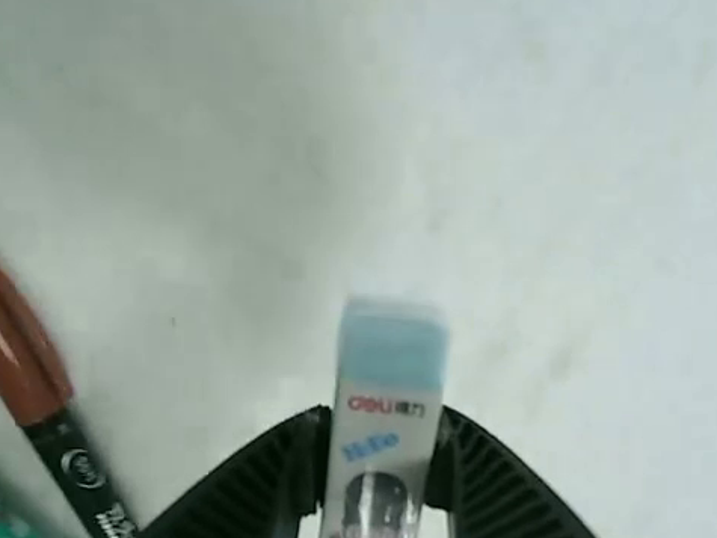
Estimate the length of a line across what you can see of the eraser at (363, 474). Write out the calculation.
True span ≈ 1.7 cm
Edge pixels: (328, 471), (424, 481)
Span in pixels = √((424 - 328)² + (481 - 471)²) = 97 px
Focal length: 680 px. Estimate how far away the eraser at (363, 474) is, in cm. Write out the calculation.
Distance from the camera = focal length · true span / span in pixels = 680 · 1.7 / 97 = 11.9 cm
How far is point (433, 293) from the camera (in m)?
0.182
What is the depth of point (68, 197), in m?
0.167
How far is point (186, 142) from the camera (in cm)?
16.7
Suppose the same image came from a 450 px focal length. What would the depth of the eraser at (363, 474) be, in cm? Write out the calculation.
Distance from the camera = focal length · true span / span in pixels = 450 · 1.7 / 97 = 7.9 cm
